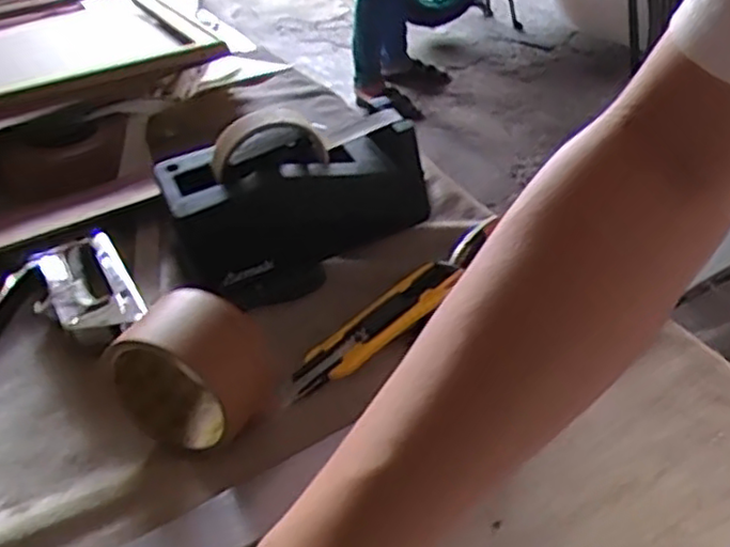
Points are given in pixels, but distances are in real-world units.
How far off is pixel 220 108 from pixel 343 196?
32.6 centimetres

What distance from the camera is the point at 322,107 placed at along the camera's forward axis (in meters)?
0.858

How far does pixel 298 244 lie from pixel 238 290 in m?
0.058

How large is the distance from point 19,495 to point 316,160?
0.969 feet

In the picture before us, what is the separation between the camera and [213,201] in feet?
1.663

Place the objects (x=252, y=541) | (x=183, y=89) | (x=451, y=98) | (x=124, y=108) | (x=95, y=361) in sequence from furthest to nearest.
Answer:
(x=451, y=98), (x=183, y=89), (x=124, y=108), (x=95, y=361), (x=252, y=541)

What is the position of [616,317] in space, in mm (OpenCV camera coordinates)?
(101, 18, 290)

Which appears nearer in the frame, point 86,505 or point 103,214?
point 86,505

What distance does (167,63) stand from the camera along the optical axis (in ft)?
2.508

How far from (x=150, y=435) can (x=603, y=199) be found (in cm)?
30.5

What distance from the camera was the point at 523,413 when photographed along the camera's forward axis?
0.887 feet

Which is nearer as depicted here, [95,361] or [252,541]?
[252,541]

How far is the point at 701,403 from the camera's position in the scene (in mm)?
454

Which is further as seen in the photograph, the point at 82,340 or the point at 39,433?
the point at 82,340

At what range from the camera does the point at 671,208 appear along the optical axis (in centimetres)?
29.0

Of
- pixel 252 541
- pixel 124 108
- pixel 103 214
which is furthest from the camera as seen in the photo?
pixel 124 108

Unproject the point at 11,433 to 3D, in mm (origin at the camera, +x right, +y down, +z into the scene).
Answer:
(-225, 101, 455)

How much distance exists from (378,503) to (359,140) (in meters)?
0.363

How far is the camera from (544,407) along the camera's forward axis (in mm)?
277

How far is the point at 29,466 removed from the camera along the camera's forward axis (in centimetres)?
43.0

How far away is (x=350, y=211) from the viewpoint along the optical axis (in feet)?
1.834

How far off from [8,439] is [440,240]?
359 millimetres

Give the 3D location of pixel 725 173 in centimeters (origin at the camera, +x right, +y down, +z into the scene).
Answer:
(14.6, -4.0, 29.0)
